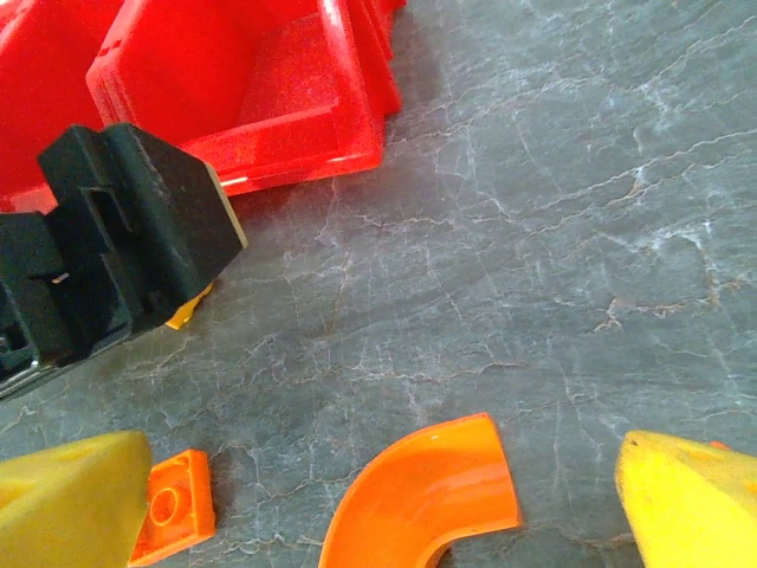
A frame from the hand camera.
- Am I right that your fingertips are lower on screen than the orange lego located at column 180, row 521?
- No.
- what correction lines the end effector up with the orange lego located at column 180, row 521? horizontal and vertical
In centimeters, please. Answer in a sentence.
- To line the gripper up with the orange lego located at column 180, row 521, it should move 7.6cm to the left and 8.3cm down.
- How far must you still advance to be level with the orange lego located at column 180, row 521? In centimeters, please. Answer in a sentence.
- For the fingertips to be even with the orange lego located at column 180, row 521, the arm must advance 4.6cm.
